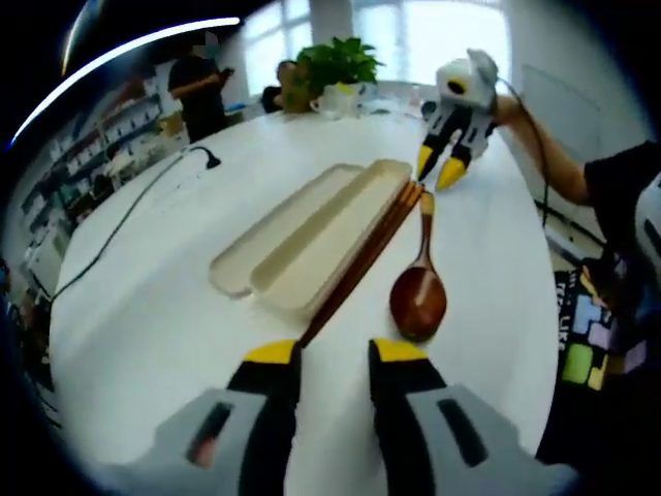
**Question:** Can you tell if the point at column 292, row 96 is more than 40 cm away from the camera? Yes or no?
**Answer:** Yes.

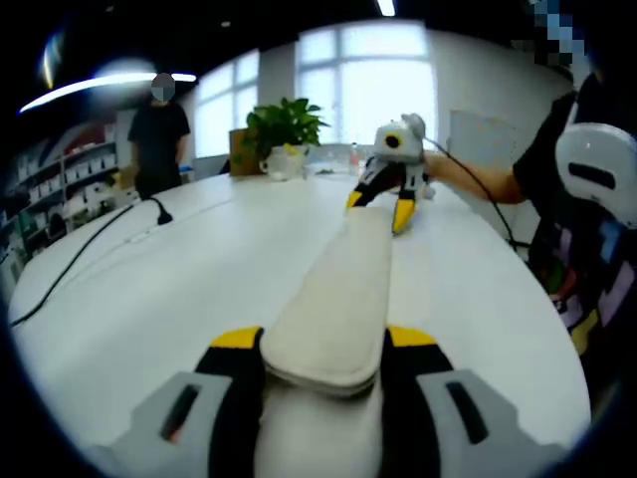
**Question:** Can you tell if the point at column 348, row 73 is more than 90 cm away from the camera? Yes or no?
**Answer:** Yes.

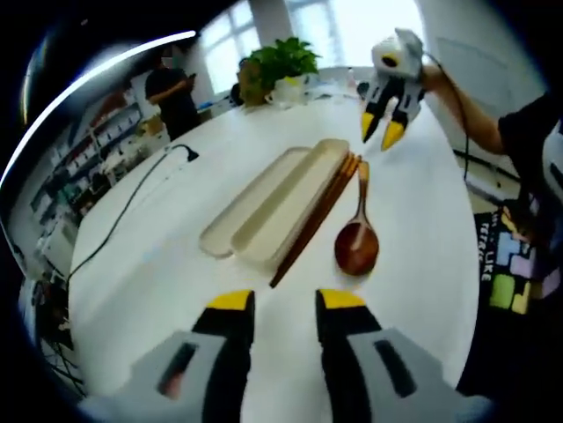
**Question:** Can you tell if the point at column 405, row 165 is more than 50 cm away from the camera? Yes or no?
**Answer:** No.

